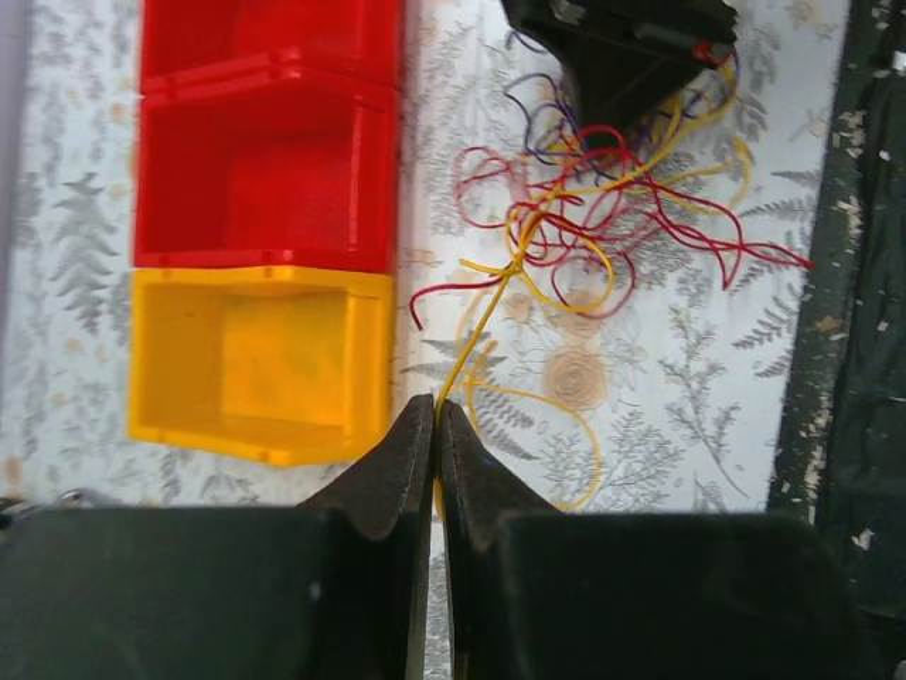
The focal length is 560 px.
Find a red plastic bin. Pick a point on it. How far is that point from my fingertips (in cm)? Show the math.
Where the fingertips would meet: at (436, 412), depth ≈ 14.9 cm
Red plastic bin: at (269, 169), depth ≈ 43.3 cm
Forward = object depth - fingertip depth = 43.3 - 14.9 = 28.4 cm
Right of the fingertips ≈ -13.3 cm
Down from the fingertips ≈ -15.5 cm
Total distance = √(forward² + right² + down²) = √(28.4² + (-13.3)² + (-15.5)²) = 35.0 cm
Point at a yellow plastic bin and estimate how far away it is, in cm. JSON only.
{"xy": [262, 361], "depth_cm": 43.6}
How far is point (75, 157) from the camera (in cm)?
53.2
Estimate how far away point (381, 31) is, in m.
0.35
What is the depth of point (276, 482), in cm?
43.4
